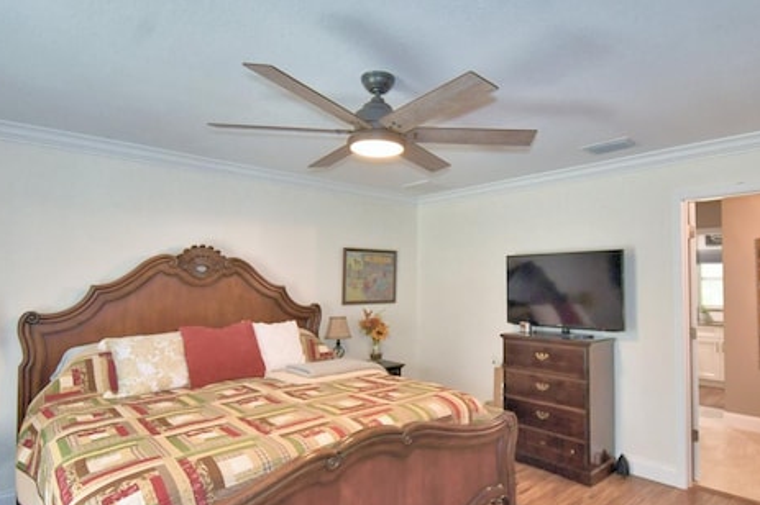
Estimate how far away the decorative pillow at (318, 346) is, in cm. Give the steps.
Opposite edges: (299, 327), (334, 357)
Actual span ≈ 39.6 cm
Span in the image = sqrt((334 - 299)^2 + (357 - 327)^2) = 46 px
Focal length ≈ 470 px
Depth = focal length * actual span / span in the image = 470 * 39.6 / 46 = 404.6 cm
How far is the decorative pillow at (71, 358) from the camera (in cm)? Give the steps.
Opposite edges: (49, 378), (100, 344)
Actual span ≈ 40.8 cm
Span in the image = sqrt((100 - 49)^2 + (378 - 344)^2) = 61 px
Depth = focal length * actual span / span in the image = 470 * 40.8 / 61 = 314.4 cm
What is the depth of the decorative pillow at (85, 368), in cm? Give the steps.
Opposite edges: (52, 378), (118, 378)
Actual span ≈ 41.4 cm
Span in the image = 118 - 52 = 66 px
Depth = focal length * actual span / span in the image = 470 * 41.4 / 66 = 294.8 cm
